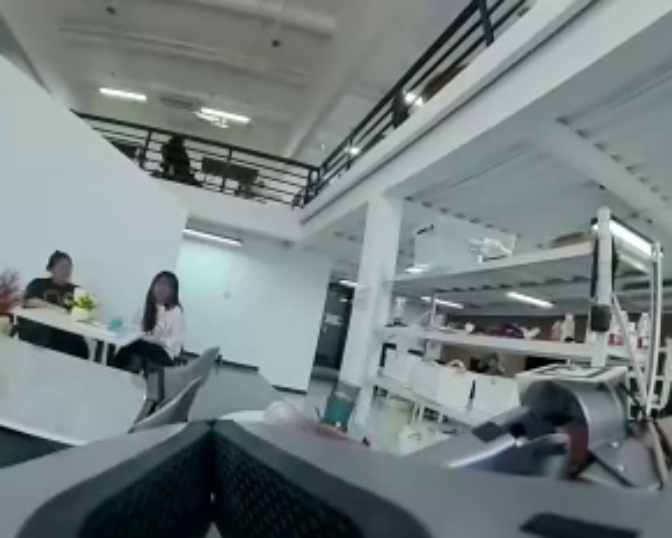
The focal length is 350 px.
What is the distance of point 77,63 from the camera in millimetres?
5634

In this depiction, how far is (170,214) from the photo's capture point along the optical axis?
338.4 centimetres

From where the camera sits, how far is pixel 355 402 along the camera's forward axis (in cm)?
282.2

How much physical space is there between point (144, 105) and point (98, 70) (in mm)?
1387

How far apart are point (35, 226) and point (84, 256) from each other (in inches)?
25.84

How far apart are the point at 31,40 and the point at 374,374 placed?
294.86 inches

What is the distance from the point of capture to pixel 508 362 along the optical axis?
6.804 m

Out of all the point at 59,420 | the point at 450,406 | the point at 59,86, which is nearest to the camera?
the point at 59,420

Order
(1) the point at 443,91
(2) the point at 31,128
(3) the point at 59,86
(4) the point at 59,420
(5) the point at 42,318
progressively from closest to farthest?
(4) the point at 59,420 → (5) the point at 42,318 → (1) the point at 443,91 → (2) the point at 31,128 → (3) the point at 59,86

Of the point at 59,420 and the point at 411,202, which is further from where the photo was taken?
the point at 411,202

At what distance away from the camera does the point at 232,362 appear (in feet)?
18.851

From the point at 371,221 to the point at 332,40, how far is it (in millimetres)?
4355

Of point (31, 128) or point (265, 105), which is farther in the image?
point (265, 105)

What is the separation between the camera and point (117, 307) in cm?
304.2

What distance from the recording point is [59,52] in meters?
4.881

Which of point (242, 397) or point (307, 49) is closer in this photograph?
point (242, 397)

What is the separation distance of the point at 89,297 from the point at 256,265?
14.047ft

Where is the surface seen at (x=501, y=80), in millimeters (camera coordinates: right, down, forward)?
(1041, -1070, 1997)

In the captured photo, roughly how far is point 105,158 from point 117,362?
2414 mm

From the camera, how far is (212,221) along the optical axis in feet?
15.756

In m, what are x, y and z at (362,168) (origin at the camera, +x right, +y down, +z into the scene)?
(0.286, -0.974, 3.481)

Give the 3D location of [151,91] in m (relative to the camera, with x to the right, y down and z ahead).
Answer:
(-3.984, -4.193, 6.727)

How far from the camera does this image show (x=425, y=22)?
4.922 metres
